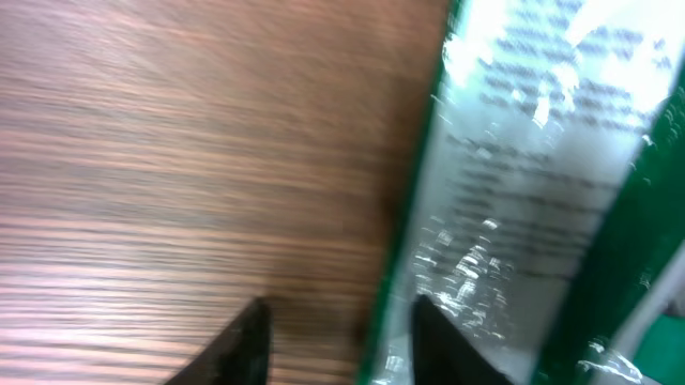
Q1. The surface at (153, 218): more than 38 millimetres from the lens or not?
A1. yep

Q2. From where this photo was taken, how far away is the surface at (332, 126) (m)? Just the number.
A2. 0.092

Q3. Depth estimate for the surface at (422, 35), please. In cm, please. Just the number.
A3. 8.9

